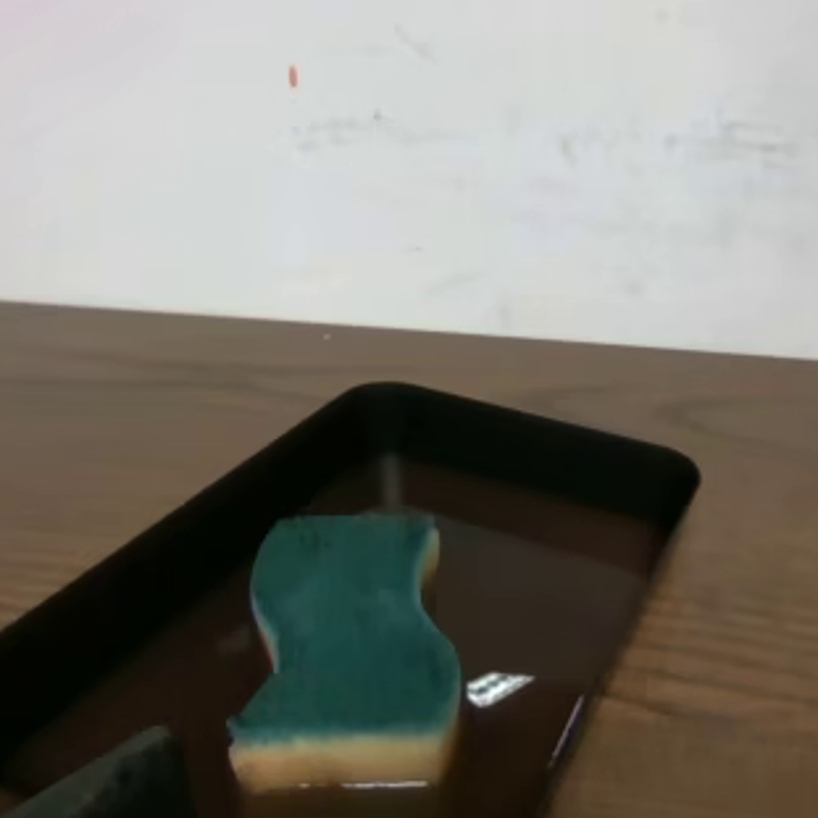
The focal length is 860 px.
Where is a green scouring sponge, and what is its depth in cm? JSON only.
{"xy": [348, 721], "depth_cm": 27.2}
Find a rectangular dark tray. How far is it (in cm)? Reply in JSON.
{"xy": [553, 498], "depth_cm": 43.3}
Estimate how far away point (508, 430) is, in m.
0.427
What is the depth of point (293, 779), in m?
0.275
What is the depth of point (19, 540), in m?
0.389
